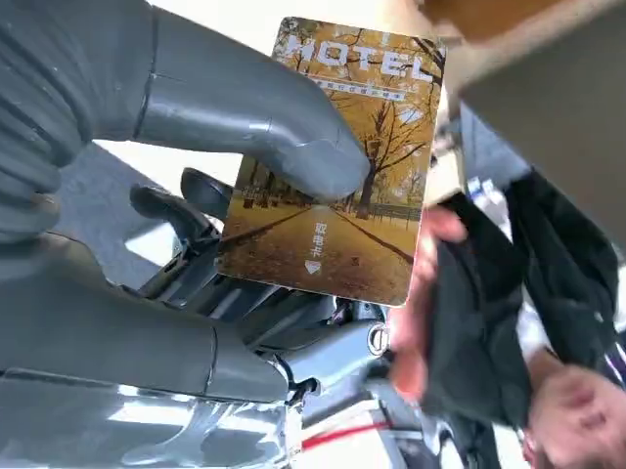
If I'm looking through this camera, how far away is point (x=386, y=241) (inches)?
Point (x=386, y=241) lies at roughly 4.7 inches from the camera.
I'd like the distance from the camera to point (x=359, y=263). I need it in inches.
The camera sees point (x=359, y=263) at a depth of 4.8 inches.
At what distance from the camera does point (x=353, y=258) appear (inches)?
Point (x=353, y=258) has a depth from the camera of 4.8 inches.
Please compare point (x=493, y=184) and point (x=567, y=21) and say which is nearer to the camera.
The nearer to the camera, of point (x=493, y=184) and point (x=567, y=21), is point (x=567, y=21).
